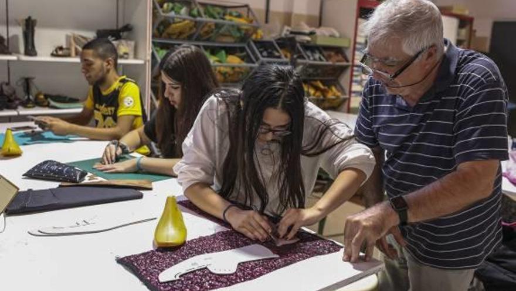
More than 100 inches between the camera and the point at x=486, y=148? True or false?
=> false
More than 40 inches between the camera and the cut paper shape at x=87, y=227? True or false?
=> true
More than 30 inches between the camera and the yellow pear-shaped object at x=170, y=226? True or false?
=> true
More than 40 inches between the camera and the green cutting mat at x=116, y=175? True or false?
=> true
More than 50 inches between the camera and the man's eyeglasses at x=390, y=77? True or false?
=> true
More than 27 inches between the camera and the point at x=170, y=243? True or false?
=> true
